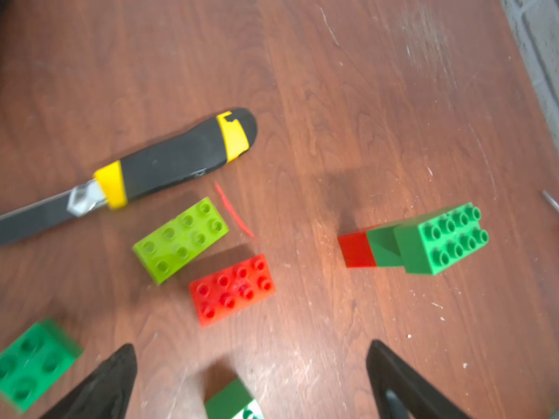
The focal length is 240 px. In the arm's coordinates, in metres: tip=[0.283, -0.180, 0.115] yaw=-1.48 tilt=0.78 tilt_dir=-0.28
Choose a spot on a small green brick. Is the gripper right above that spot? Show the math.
Small green brick: pixel (188, 234)
Where the gripper would land: (216, 317)
Offset right in the image: about -0.023 m
Offset up in the image: about 0.055 m
Image right, in the arm's axes = (cos(yaw), sin(yaw)) = (cos(-1.48), sin(-1.48)) = (0.091, -0.996)
Image up, in the arm's axes = (-sin(yaw), cos(yaw)) = (0.996, 0.091)
Move = offset right * image right + offset up * image up = -0.023 * (0.091, -0.996) + 0.055 * (0.996, 0.091) = (0.053, 0.028) m
Target = tip + move = (0.283, -0.180) + (0.053, 0.028) = (0.336, -0.152) m
Distance to move = sqrt(0.053^2 + 0.028^2) = 0.060 m
Lined up (within 0.02 m)? 0.060 >= 0.02, so no
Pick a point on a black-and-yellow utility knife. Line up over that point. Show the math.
Black-and-yellow utility knife: pixel (197, 152)
Where the gripper would land: (216, 317)
Offset right in the image: about -0.020 m
Offset up in the image: about 0.120 m
Image right, in the arm's axes = (cos(yaw), sin(yaw)) = (cos(-1.48), sin(-1.48)) = (0.091, -0.996)
Image up, in the arm's axes = (-sin(yaw), cos(yaw)) = (0.996, 0.091)
Move = offset right * image right + offset up * image up = -0.020 * (0.091, -0.996) + 0.120 * (0.996, 0.091) = (0.118, 0.031) m
Target = tip + move = (0.283, -0.180) + (0.118, 0.031) = (0.401, -0.149) m
Distance to move = sqrt(0.118^2 + 0.031^2) = 0.122 m
Lined up to begin with (within 0.02 m)? 0.122 >= 0.02, so no
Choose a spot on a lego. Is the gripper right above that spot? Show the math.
Lego: pixel (43, 352)
Where the gripper would land: (216, 317)
Offset right in the image: about -0.102 m
Offset up in the image: about -0.014 m
Image right, in the arm's axes = (cos(yaw), sin(yaw)) = (cos(-1.48), sin(-1.48)) = (0.091, -0.996)
Image up, in the arm's axes = (-sin(yaw), cos(yaw)) = (0.996, 0.091)
Move = offset right * image right + offset up * image up = -0.102 * (0.091, -0.996) + (-0.014) * (0.996, 0.091) = (-0.023, 0.100) m
Target = tip + move = (0.283, -0.180) + (-0.023, 0.100) = (0.260, -0.080) m
Distance to move = sqrt((-0.023)^2 + 0.100^2) = 0.103 m
Lined up (within 0.02 m)? 0.103 >= 0.02, so no
